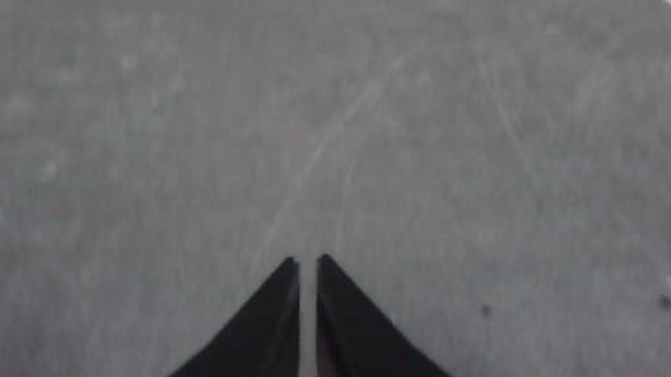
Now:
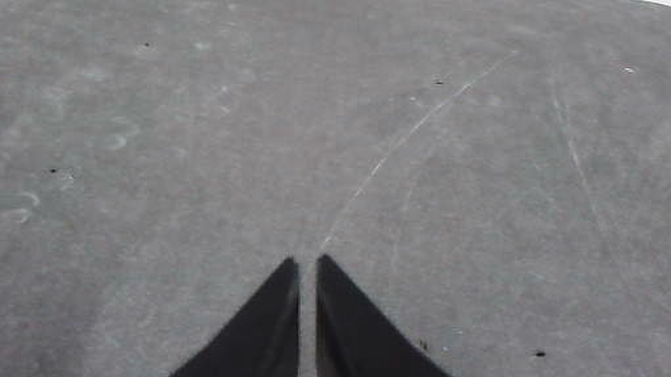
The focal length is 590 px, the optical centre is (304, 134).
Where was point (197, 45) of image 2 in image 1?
[123, 62]
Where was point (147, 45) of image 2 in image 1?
[71, 69]
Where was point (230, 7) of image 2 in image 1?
[154, 20]
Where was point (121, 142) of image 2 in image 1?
[51, 170]
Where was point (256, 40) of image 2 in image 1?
[183, 49]
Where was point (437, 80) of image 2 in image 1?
[367, 64]
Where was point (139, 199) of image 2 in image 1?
[75, 223]
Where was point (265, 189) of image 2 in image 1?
[204, 195]
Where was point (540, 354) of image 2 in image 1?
[485, 311]
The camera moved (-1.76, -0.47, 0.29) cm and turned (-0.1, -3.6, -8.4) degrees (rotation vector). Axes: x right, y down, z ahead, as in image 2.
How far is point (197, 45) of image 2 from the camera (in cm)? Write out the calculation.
Same point in image 1: (123, 62)
Lens distortion: small
Without the rotation = (123, 62) rotated by (0.1, 3.6, 8.4) degrees = (175, 40)
Parallax in x = 175 - 197 = -22 px
Pixels from centre = 175 - 304 = -129 px
Depth = (focal length * move right - pixels from centre * move ahead) / parallax = (590 * (-1.76) - (-129) * 0.29) / (-22) = (-1038.4 - (-37.41)) / (-22) = -1000.99 / (-22) = 45.5 cm
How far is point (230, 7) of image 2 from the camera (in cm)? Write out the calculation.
Same point in image 1: (154, 20)
Lens distortion: small
Without the rotation = (154, 20) rotated by (0.1, 3.6, 8.4) degrees = (211, 3)
Parallax in x = 211 - 230 = -19 px
Pixels from centre = 211 - 304 = -93 px
Depth = (focal length * move right - pixels from centre * move ahead) / parallax = (590 * (-1.76) - (-93) * 0.29) / (-19) = (-1038.4 - (-26.97)) / (-19) = -1011.43 / (-19) = 53.2 cm
